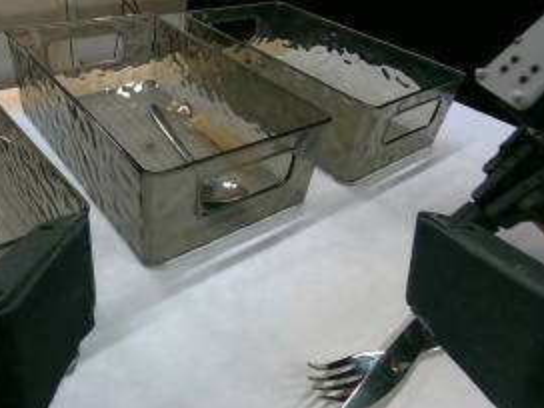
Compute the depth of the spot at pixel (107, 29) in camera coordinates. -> approx. 42.3 centimetres
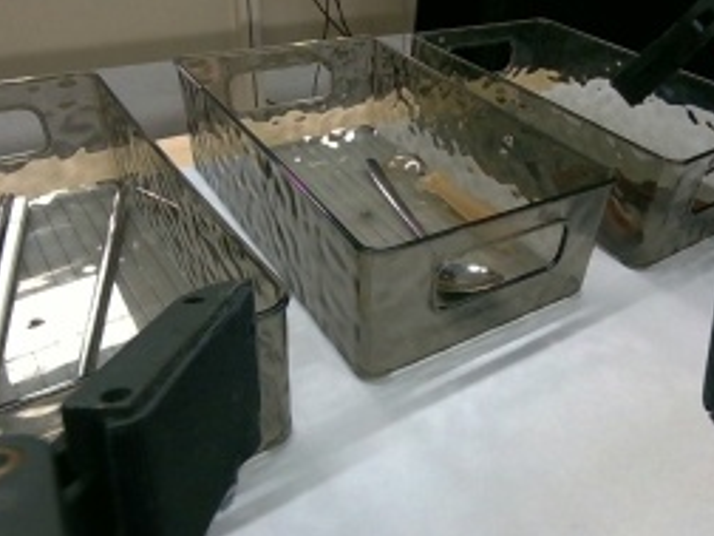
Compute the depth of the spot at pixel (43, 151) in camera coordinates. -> approx. 40.9 centimetres
